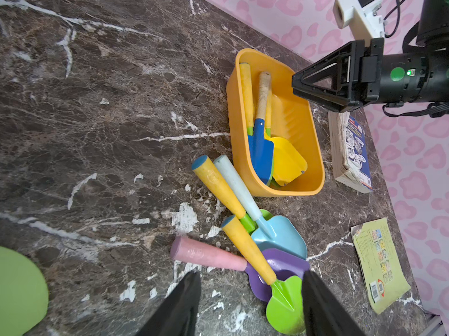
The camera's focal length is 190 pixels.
### Seen from the reverse side of a transparent slide of this photo, which side of the blue shovel at (275, 234) is the purple shovel at (189, 250) on: left or right?
a) left
b) right
b

### If a cloth is pulled across the picture starting from the right edge, which gets covered first: the blue shovel at (275, 234) or the purple shovel at (189, 250)?
a) the purple shovel
b) the blue shovel
b

